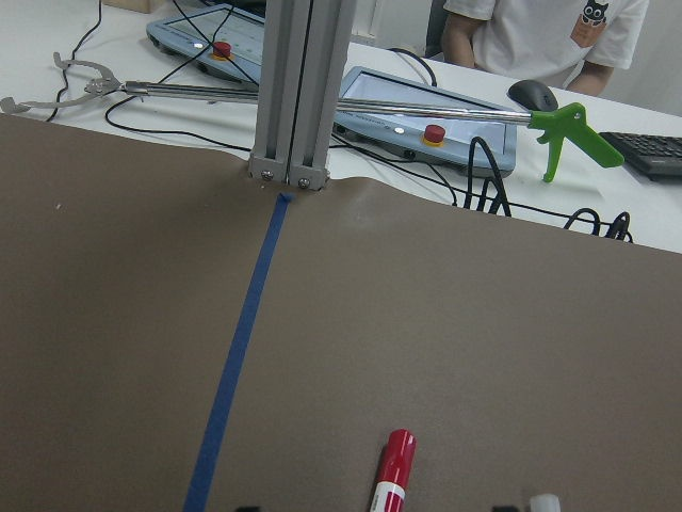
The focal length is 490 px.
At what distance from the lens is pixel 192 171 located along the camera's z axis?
1.434 ft

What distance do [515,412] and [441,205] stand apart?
0.216 metres

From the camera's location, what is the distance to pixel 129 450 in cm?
25.4

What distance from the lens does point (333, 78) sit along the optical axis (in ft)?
1.235

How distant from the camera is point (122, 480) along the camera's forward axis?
0.243 meters

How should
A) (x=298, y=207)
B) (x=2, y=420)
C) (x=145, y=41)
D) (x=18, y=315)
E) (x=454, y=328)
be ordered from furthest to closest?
(x=145, y=41), (x=298, y=207), (x=454, y=328), (x=18, y=315), (x=2, y=420)

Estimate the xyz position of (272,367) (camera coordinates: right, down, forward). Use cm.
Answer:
(-4.3, 6.8, 30.7)

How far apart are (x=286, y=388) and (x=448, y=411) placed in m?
0.102

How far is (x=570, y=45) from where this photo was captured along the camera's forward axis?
129.0cm

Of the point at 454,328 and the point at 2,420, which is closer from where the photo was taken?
the point at 2,420

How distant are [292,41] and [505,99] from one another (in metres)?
0.727

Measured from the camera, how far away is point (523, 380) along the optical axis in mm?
338

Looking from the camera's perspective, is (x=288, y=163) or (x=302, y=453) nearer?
(x=302, y=453)

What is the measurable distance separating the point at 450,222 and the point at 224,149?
1.164 feet

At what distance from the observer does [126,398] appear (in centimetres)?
27.4

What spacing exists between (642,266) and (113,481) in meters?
0.466

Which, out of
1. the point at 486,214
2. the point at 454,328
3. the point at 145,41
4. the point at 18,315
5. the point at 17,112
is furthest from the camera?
the point at 145,41

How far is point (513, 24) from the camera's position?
127.7 cm

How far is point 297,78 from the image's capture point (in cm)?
37.7

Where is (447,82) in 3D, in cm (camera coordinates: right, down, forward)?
(21.0, -34.8, 98.1)

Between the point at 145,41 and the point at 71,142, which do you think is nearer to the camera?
the point at 71,142

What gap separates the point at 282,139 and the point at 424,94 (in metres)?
0.517

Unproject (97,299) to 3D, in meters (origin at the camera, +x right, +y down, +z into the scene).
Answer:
(-0.157, 0.027, 0.319)
